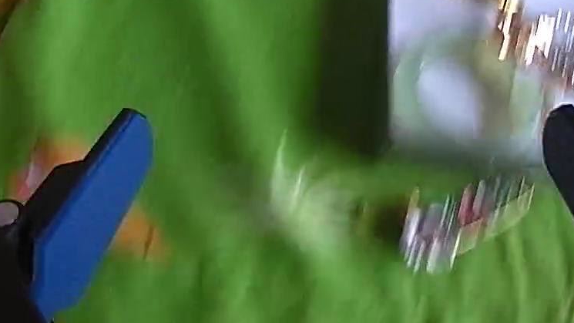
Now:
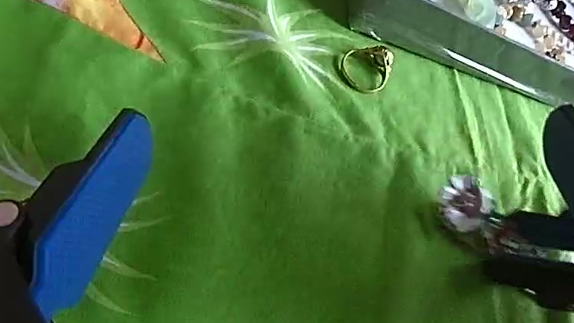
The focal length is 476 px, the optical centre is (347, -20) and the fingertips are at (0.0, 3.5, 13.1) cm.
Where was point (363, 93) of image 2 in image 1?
[388, 244]
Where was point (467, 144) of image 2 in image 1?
[507, 276]
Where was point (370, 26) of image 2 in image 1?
[398, 156]
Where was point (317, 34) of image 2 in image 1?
[336, 184]
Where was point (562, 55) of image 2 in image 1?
out of view
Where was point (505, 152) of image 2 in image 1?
[551, 269]
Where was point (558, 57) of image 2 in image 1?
out of view
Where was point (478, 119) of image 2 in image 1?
[522, 241]
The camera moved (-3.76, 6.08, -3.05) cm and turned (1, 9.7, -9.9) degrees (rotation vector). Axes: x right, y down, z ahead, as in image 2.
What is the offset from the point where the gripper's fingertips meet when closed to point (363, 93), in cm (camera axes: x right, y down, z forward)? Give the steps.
Match in image 1: (388, 244)
Lens distortion: too large to triangulate
Depth by eye ≈ 19.8 cm
Right of the camera = (x - centre x) × depth / focal length = (363 - 347) × 19.8 / 476 = 0.7 cm
Down from the camera = (y - centre y) × depth / focal length = (93 - (-20)) × 19.8 / 476 = 4.7 cm
Offset = (right, down, depth) - fingertips = (0.7, 4.7, 19.8) - (0.0, 3.5, 13.1) = (0.7, 1.2, 6.7) cm
If I closed now, would that point be between the fingertips? no
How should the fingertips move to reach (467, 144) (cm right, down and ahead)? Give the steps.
Match in image 1: (507, 276)
Lens distortion: too large to triangulate
Depth by eye ≈ 20.3 cm
Right of the camera ≈ 5.5 cm
Down from the camera ≈ 7.5 cm
Offset = (right, down, depth) - fingertips = (5.5, 7.5, 20.3) - (0.0, 3.5, 13.1) = (5.5, 4.0, 7.2) cm
If I closed now, would that point be between the fingertips? no
